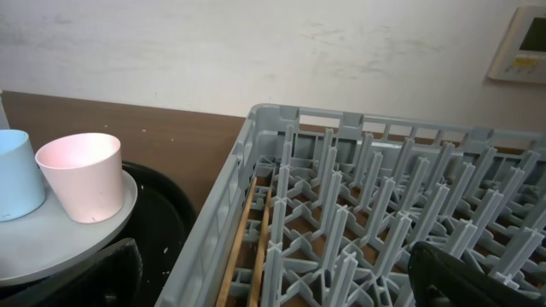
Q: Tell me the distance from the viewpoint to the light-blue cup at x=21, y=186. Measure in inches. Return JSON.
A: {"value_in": 12.0}
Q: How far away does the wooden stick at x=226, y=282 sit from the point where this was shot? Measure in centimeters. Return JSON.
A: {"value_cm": 24.8}
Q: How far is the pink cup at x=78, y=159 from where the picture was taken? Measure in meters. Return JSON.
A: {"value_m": 0.320}
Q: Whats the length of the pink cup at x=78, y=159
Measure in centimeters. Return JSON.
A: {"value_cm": 10.0}
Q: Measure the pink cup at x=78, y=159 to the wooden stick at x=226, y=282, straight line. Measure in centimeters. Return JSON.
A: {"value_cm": 22.6}
